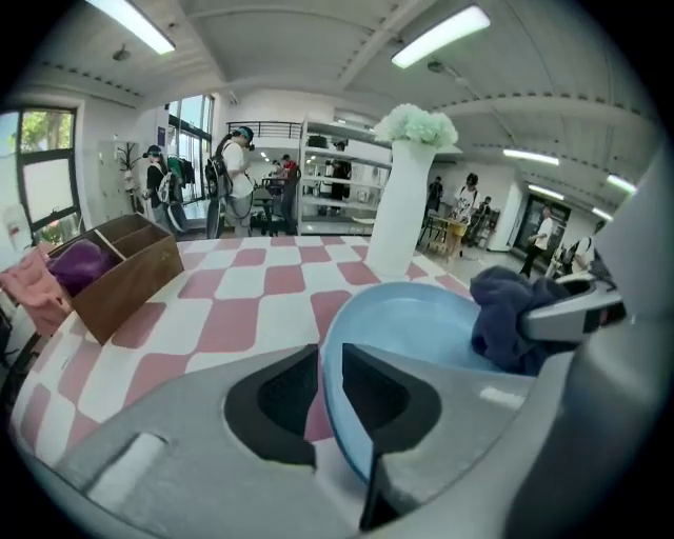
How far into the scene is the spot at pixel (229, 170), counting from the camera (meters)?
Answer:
~1.179 m
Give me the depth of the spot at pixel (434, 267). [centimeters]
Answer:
~36.1 cm
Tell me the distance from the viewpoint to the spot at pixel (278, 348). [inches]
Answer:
~5.9 in
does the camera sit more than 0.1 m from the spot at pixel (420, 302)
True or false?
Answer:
true
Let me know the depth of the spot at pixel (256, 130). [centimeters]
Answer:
~403.8 cm
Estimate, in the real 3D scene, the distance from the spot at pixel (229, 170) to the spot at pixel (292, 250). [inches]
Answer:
~57.5 in
